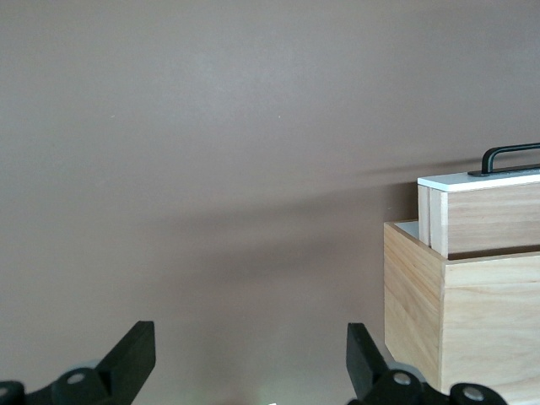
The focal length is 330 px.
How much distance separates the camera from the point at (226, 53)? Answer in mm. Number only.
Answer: 522
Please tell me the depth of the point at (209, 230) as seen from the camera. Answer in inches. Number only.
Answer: 23.2
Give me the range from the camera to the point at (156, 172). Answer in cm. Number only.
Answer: 56.0
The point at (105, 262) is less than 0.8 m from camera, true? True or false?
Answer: True.
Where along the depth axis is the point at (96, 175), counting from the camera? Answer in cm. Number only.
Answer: 55.6
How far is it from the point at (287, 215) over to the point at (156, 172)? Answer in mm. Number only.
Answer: 239
